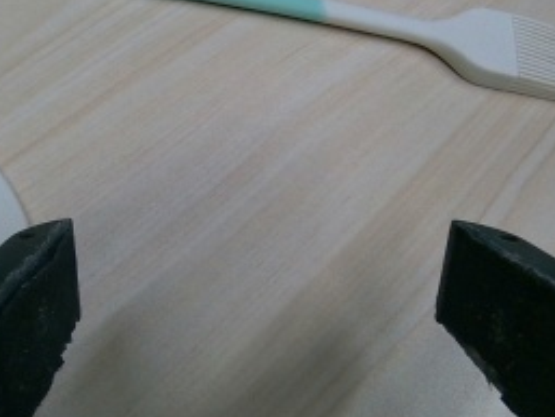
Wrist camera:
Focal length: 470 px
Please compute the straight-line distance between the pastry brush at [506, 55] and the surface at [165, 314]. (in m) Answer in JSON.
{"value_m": 0.144}
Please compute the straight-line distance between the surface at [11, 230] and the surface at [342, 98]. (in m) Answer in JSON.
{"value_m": 0.110}
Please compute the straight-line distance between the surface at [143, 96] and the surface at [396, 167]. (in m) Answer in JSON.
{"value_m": 0.083}
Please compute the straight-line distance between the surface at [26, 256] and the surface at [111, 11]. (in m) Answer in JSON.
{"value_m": 0.117}
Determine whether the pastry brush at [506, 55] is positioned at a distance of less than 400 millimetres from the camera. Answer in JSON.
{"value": true}
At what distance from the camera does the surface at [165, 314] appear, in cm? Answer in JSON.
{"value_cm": 11.9}
